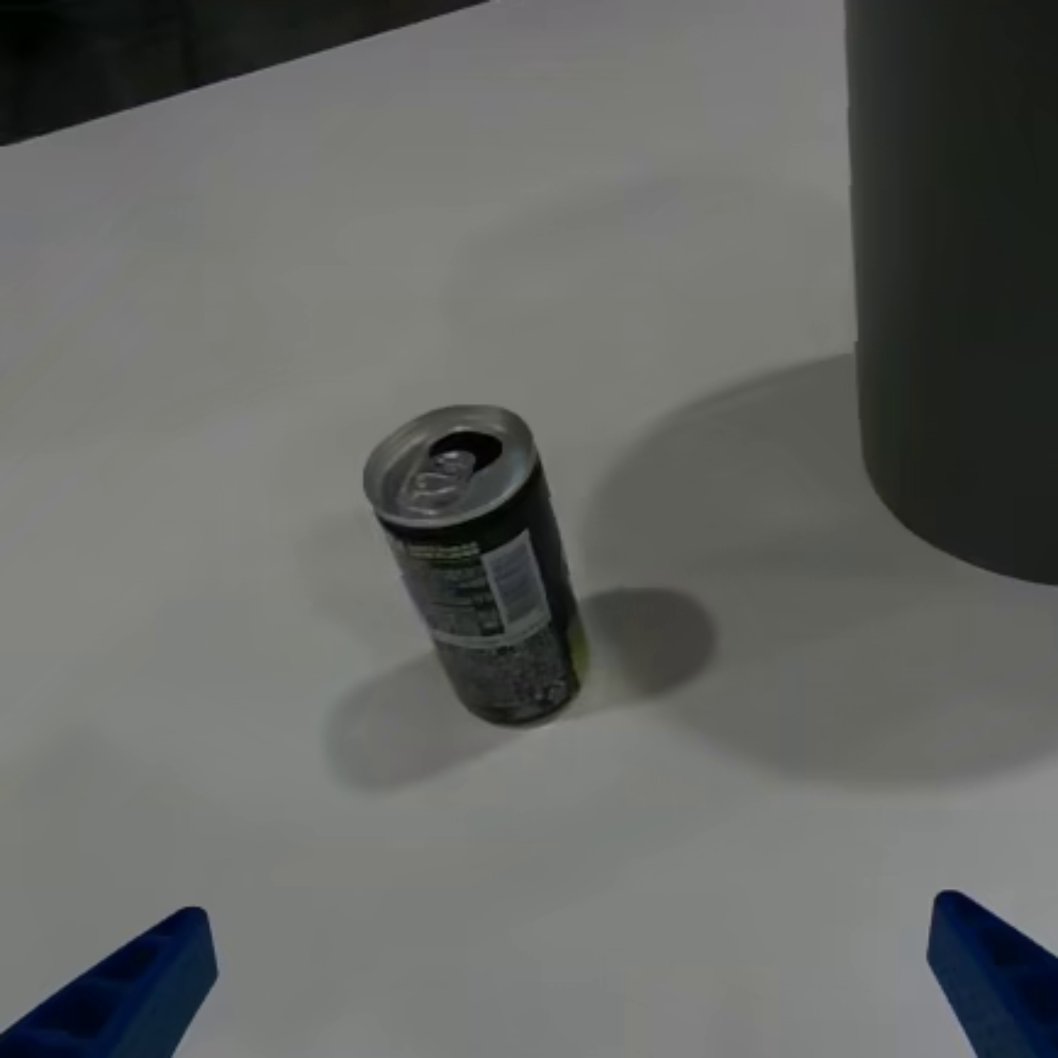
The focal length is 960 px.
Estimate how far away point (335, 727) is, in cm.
36.1
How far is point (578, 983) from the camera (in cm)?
28.7
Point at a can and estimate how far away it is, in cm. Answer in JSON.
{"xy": [481, 566], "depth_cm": 28.1}
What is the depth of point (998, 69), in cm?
22.5
